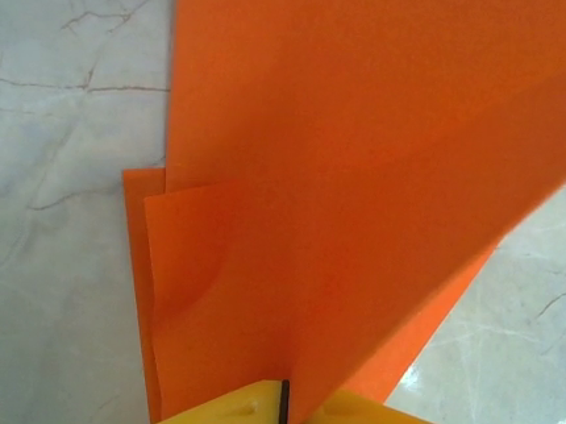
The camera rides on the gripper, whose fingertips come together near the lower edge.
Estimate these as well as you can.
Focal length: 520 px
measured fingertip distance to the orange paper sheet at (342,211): 3.7 cm
